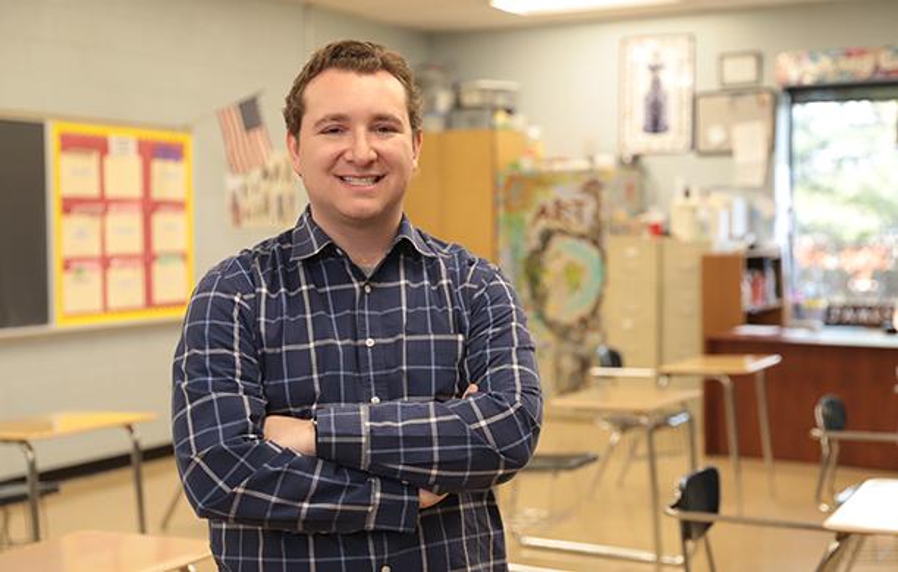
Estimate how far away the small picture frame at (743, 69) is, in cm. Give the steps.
Edges: (718, 69), (763, 69)
Actual size ≈ 34.6 cm
Apparent size = 763 − 718 = 45 px
Focal length ≈ 1310 px
Depth = focal length × actual size / apparent size = 1310 × 34.6 / 45 = 1007.2 cm
